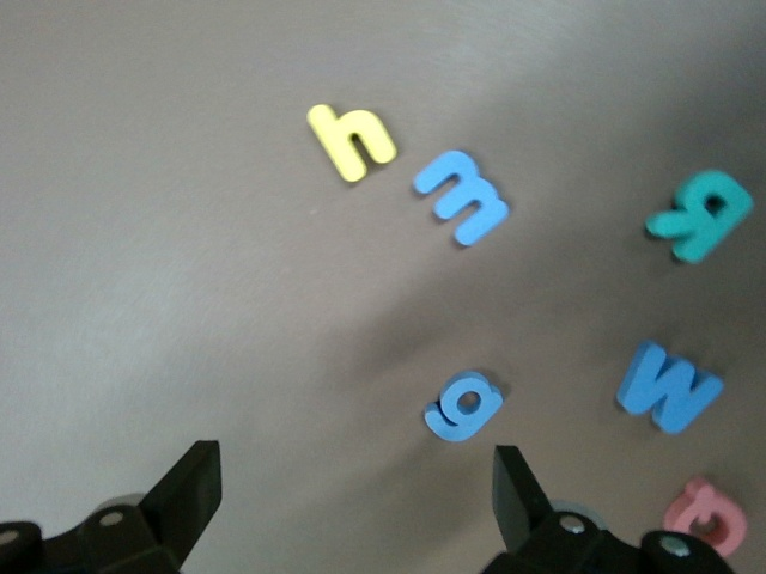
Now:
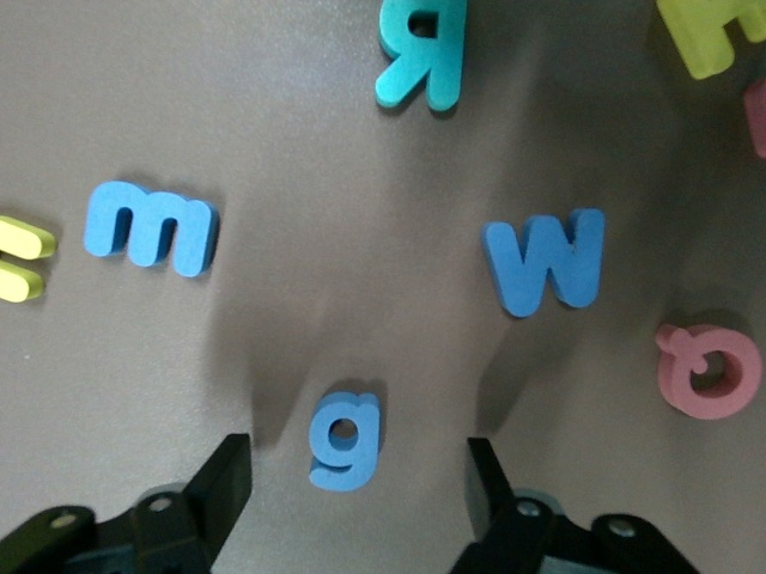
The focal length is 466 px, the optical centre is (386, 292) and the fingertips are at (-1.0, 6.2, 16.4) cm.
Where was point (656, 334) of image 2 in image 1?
[691, 479]
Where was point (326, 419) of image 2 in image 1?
[465, 386]
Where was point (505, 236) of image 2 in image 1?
[657, 355]
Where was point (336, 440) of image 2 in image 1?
[461, 404]
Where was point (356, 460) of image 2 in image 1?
[463, 423]
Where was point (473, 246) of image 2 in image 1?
[628, 345]
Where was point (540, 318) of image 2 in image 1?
[633, 420]
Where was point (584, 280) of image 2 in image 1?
[680, 418]
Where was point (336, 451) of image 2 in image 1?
[457, 410]
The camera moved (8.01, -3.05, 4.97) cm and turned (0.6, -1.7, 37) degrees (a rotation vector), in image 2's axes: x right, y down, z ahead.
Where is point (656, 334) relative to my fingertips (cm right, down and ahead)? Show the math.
Same point in image 1: (691, 479)
Lens distortion: small
Corrected for the turn = (691, 479) rotated by (-0.6, 1.7, -37) degrees = (765, 257)
Shift in x = 765 - 656 = 109 px
Pixels from centre = 765 - 386 = 379 px
Depth = (focal length × move right - pixels from centre × move ahead) / shift = (466 × 8.01 - 379 × 4.97) / 109 = (3732.66 - 1883.63) / 109 = 1849.03 / 109 = 17.0 cm
Right of the camera ≈ 10.0 cm
Down from the camera ≈ 1.6 cm
Offset = (right, down, depth) - fingertips = (10.0, 1.6, 17.0) - (-1.0, 6.2, 16.4) = (11.0, -4.6, 0.6) cm
Between the fingers? no
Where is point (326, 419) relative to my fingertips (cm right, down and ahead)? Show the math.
Same point in image 1: (465, 386)
Lens distortion: small
Corrected for the turn = (465, 386) rotated by (-0.6, 1.7, -37) degrees = (521, 320)
Shift in x = 521 - 326 = 195 px
Pixels from centre = 521 - 386 = 135 px
Depth = (focal length × move right - pixels from centre × move ahead) / shift = (466 × 8.01 - 135 × 4.97) / 195 = (3732.66 - 670.95) / 195 = 3061.71 / 195 = 15.7 cm
Right of the camera = (x - centre x) × depth / focal length = (326 - 386) × 15.7 / 466 = -2.0 cm
Down from the camera = (y - centre y) × depth / focal length = (419 - 292) × 15.7 / 466 = 4.3 cm
Offset = (right, down, depth) - fingertips = (-2.0, 4.3, 15.7) - (-1.0, 6.2, 16.4) = (-1.0, -1.9, -0.7) cm
Between the fingers? no
